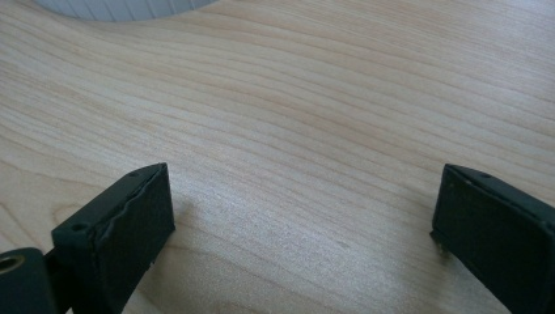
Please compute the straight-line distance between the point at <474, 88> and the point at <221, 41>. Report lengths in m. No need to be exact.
About 0.12 m apart.
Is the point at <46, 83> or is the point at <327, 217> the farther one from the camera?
The point at <46, 83> is more distant.
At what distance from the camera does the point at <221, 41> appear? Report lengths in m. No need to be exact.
Approximately 0.14 m.
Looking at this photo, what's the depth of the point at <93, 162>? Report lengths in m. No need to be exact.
Depth: 0.11 m.
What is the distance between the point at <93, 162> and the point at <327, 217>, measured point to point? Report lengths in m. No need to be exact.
roughly 0.09 m
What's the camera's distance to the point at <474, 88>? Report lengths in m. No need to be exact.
It's roughly 0.12 m from the lens.
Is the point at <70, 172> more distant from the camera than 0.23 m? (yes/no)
No
